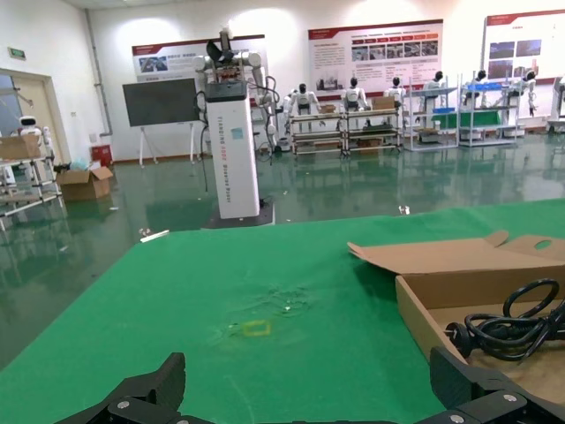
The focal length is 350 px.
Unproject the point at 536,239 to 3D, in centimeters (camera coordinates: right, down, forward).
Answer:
(47.1, 5.4, 63.0)

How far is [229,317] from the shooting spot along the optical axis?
53.3 centimetres

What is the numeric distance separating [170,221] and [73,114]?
3965 mm

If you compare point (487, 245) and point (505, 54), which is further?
point (505, 54)

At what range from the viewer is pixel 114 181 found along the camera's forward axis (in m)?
5.46

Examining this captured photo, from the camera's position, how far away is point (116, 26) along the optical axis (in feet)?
20.67

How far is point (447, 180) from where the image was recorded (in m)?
4.00

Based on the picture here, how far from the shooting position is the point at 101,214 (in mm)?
4009

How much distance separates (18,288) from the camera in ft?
8.28

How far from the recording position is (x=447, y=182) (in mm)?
3962

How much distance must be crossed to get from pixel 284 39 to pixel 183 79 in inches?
78.02

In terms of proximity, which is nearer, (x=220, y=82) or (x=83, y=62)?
(x=220, y=82)

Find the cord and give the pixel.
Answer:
(512, 328)

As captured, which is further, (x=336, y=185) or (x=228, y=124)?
(x=336, y=185)

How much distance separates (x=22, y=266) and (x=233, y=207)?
1.82 meters

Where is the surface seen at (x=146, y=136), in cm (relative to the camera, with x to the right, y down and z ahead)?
(-254.6, -141.1, 660.3)

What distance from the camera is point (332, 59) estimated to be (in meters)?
6.34

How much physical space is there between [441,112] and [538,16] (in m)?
2.49
